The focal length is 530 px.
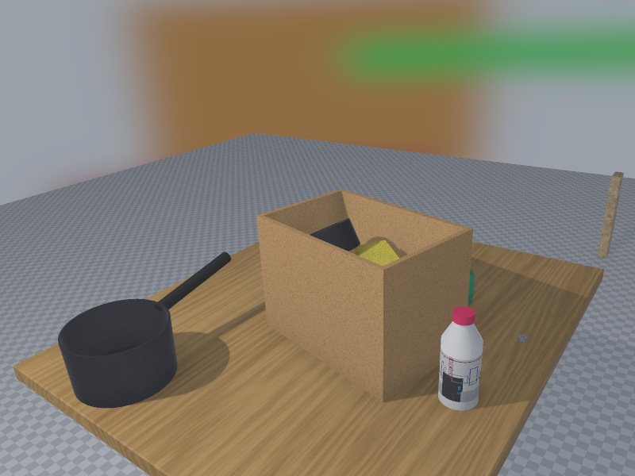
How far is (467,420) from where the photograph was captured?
752 mm

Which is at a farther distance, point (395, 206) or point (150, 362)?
point (395, 206)

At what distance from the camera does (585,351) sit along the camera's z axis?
234.6 cm

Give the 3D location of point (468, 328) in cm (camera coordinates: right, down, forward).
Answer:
(20.8, 12.4, 73.3)

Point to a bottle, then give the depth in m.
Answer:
(460,362), 0.738 m

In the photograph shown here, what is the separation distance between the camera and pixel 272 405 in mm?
798

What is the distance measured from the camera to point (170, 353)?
85.6cm

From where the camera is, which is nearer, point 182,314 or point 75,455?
point 182,314

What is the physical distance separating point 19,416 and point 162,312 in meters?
1.636

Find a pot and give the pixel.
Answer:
[121, 334]

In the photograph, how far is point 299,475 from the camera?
2.216 feet

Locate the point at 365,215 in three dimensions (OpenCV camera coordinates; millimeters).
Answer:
(89, -42, 993)

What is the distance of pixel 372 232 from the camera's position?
3.254 ft

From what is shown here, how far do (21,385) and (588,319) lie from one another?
261.3 centimetres

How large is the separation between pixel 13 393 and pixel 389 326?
211.8 centimetres

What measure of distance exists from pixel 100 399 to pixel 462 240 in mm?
598

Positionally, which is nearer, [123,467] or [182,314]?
[182,314]

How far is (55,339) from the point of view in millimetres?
2631

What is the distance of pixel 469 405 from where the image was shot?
76.8 cm
